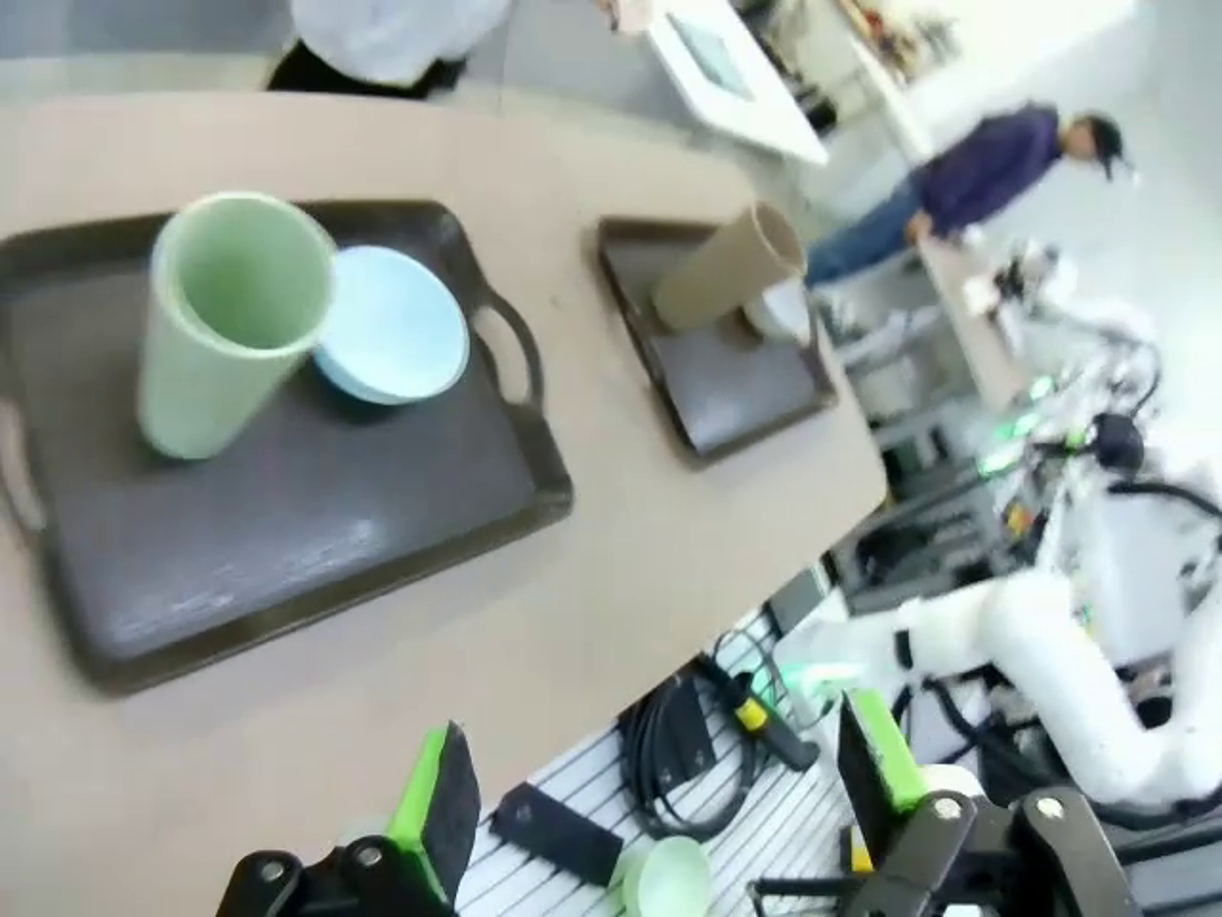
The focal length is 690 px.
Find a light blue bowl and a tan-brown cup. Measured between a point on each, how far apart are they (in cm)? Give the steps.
Light blue bowl: pixel (396, 339), depth ~ 43.8 cm
Tan-brown cup: pixel (753, 253), depth ~ 65.1 cm
Difference across the image ~ 30.9 cm
Depth difference = 65.1 - 43.8 = 21.3 cm
Distance = sqrt(difference across the image**2 + depth difference**2) = sqrt(30.9**2 + 21.3**2) = 37.5 cm
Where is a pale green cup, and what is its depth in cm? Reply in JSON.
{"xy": [243, 281], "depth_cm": 32.0}
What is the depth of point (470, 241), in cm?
58.9
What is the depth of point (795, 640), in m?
0.981
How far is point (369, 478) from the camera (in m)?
0.452
